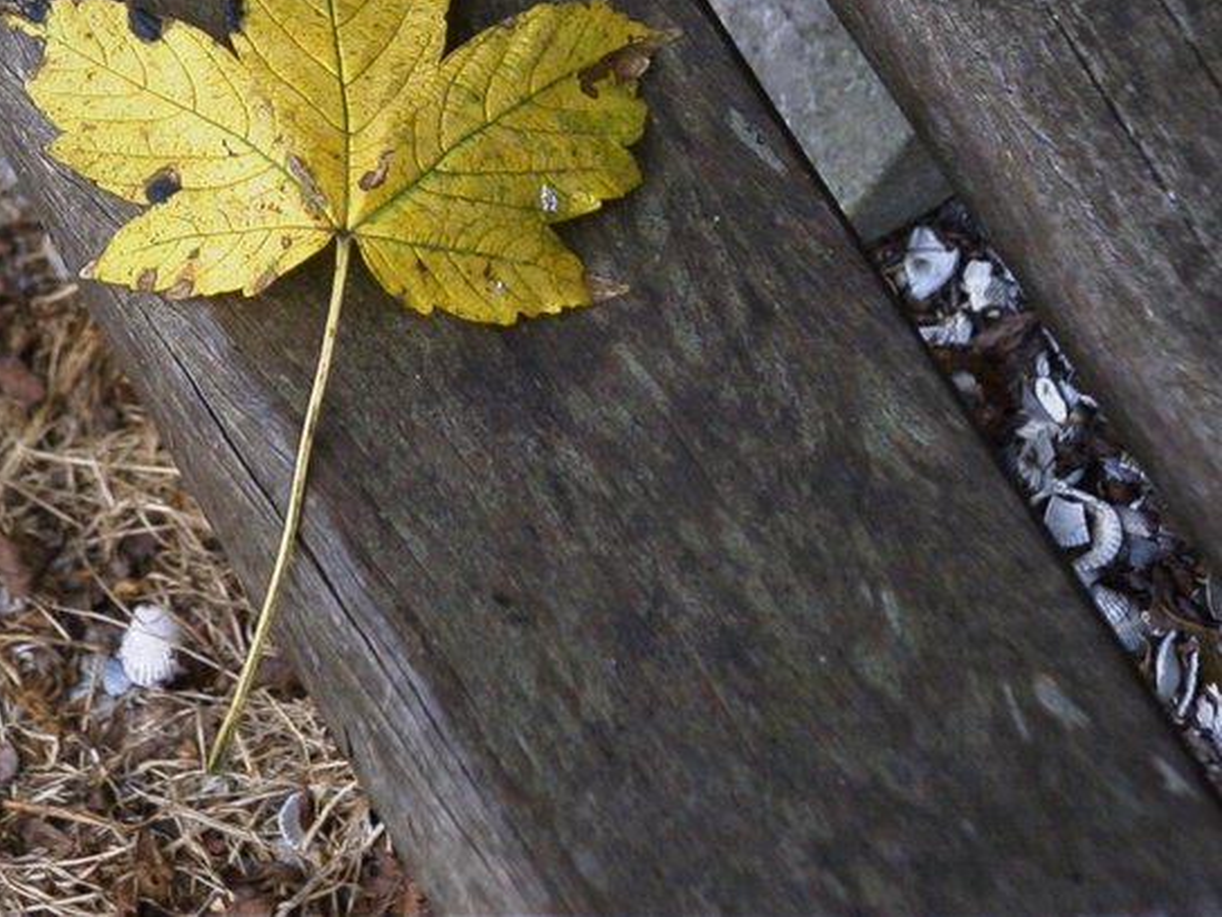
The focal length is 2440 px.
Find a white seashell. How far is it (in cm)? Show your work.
Position in the image: (149, 646)
Opposite edges: (147, 686), (153, 605)
Span in the image = √((153 - 147)² + (686 - 605)²) = 81 px
Actual span ≈ 2.4 cm
Distance from the camera = focal length × actual span / span in the image = 2440 × 2.4 / 81 = 72.3 cm
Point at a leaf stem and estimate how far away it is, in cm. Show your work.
Position in the image: (288, 524)
Opposite edges: (212, 772), (351, 241)
Span in the image = √((351 - 212)² + (772 - 241)²) = 549 px
Actual span ≈ 11.6 cm
Distance from the camera = focal length × actual span / span in the image = 2440 × 11.6 / 549 = 51.6 cm
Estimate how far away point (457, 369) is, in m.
0.520
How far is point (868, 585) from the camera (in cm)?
49.9
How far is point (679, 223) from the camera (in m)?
0.529
